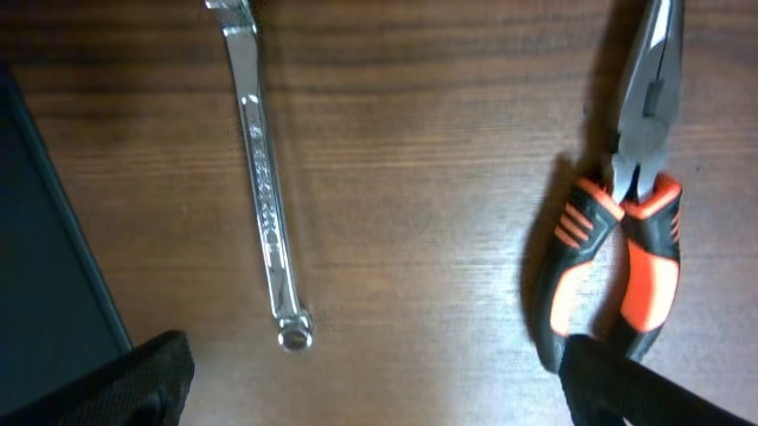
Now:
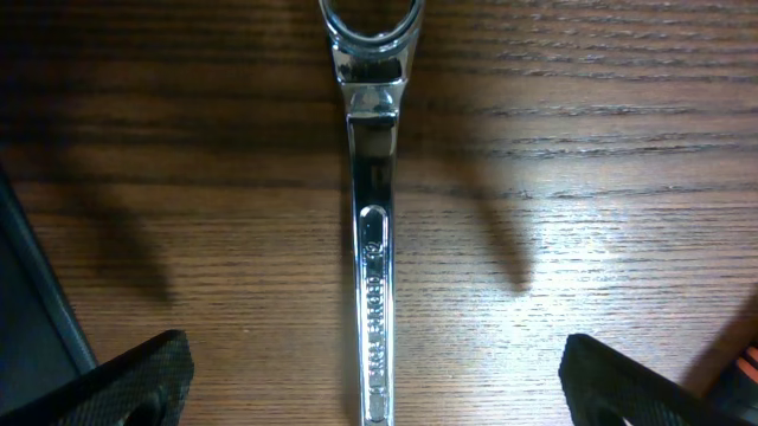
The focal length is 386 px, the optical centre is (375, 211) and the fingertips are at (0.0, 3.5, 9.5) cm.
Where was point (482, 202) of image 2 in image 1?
[332, 95]
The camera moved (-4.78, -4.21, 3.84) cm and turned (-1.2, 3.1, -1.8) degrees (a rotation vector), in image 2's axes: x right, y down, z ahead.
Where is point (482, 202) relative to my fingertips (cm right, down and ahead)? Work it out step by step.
Same point in image 1: (332, 95)
Lens distortion: small
With the camera's turn undone = (332, 95) rotated by (1.2, -3.1, 1.8) degrees = (314, 84)
Parallax in x = 314 - 482 = -168 px
Pixels from centre = 314 - 375 = -61 px
Depth = (focal length * move right - pixels from centre * move ahead) / parallax = (386 * (-4.78) - (-61) * 3.84) / (-168) = (-1845.08 - (-234.24)) / (-168) = -1610.84 / (-168) = 9.6 cm
Right of the camera = (x - centre x) * depth / focal length = (482 - 375) * 9.6 / 386 = 2.7 cm
Down from the camera = (y - centre y) * depth / focal length = (202 - 211) * 9.6 / 386 = -0.2 cm
Offset = (right, down, depth) - fingertips = (2.7, -0.2, 9.6) - (0.0, 3.5, 9.5) = (2.7, -3.7, 0.1) cm
If I closed now, would that point be between the fingertips? no
